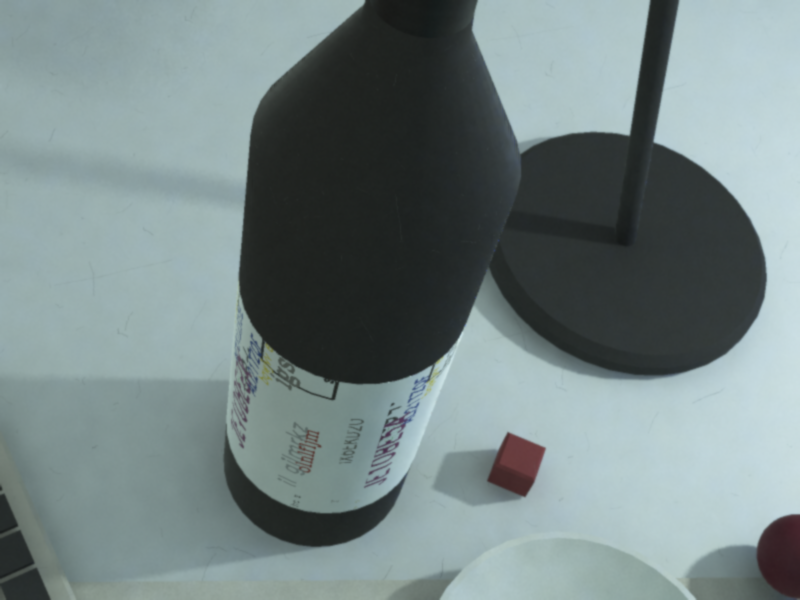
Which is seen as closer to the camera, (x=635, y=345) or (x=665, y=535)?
(x=665, y=535)

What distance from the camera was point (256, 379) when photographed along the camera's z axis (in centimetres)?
44.4

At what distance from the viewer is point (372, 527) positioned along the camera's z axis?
0.55 m

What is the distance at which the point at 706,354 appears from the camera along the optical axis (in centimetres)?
62.1

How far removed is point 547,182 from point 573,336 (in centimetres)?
10.2

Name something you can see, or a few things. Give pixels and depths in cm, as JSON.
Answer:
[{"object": "cube", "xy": [516, 464], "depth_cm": 56.0}]

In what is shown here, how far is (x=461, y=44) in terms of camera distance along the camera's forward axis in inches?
12.78

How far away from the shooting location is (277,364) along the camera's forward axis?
1.383ft

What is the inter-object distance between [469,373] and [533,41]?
0.842 ft

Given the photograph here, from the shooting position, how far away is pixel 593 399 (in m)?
0.61

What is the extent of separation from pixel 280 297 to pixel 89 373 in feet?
0.72

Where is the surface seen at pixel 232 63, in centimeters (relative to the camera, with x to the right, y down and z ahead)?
(-10.0, -14.2, 70.1)

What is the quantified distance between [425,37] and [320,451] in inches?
7.81

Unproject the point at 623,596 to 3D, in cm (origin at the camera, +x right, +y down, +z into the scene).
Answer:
(10.3, 13.6, 53.8)

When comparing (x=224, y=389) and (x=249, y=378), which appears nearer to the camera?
(x=249, y=378)

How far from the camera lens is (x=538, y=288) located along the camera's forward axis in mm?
623

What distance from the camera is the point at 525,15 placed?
76.6cm

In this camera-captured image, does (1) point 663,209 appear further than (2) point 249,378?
Yes
